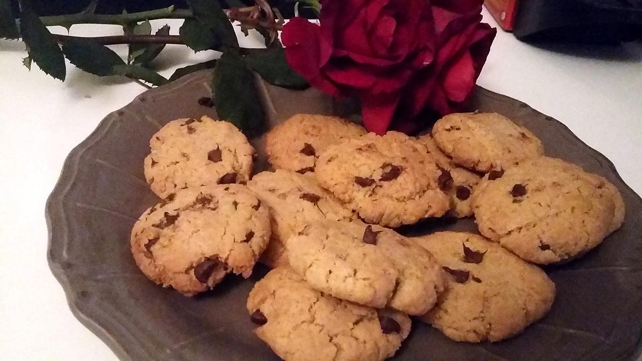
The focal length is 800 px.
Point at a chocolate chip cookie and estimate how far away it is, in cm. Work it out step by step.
Position in the image: (366, 266)
Edges: (287, 243), (442, 287)
Apparent span = sqrt((442 - 287)**2 + (287 - 243)**2) = 161 px
Actual span ~ 7.1 cm
Depth = focal length * actual span / apparent span = 800 * 7.1 / 161 = 35.3 cm
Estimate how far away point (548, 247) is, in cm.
38.0
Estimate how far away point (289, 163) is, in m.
0.42
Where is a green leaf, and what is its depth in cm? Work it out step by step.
Position in the image: (106, 61)
Edges: (62, 46), (166, 82)
Apparent span = sqrt((166 - 62)**2 + (82 - 46)**2) = 110 px
Actual span ~ 6.8 cm
Depth = focal length * actual span / apparent span = 800 * 6.8 / 110 = 49.5 cm
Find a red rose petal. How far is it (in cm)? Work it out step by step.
Position in the image: (308, 53)
Edges: (291, 19), (333, 95)
Apparent span = sqrt((333 - 291)**2 + (95 - 19)**2) = 87 px
Actual span ~ 4.7 cm
Depth = focal length * actual span / apparent span = 800 * 4.7 / 87 = 43.2 cm
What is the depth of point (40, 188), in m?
0.44
